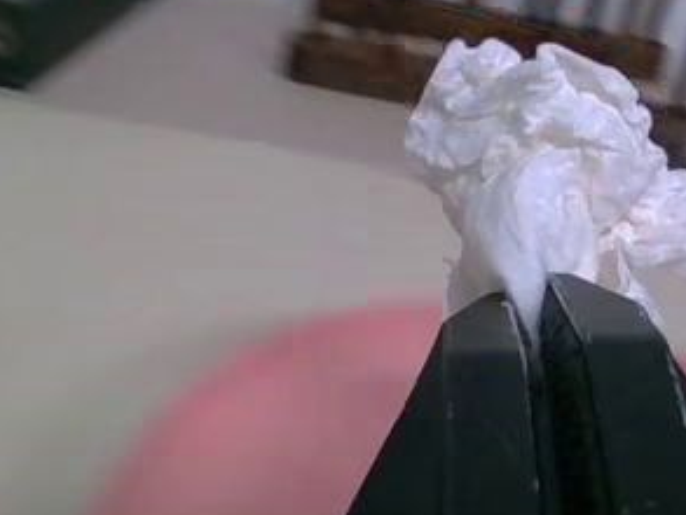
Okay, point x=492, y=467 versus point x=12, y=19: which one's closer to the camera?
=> point x=492, y=467
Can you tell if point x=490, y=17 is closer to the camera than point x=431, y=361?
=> no
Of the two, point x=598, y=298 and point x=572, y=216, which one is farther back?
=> point x=572, y=216
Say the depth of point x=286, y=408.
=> approx. 248 millimeters
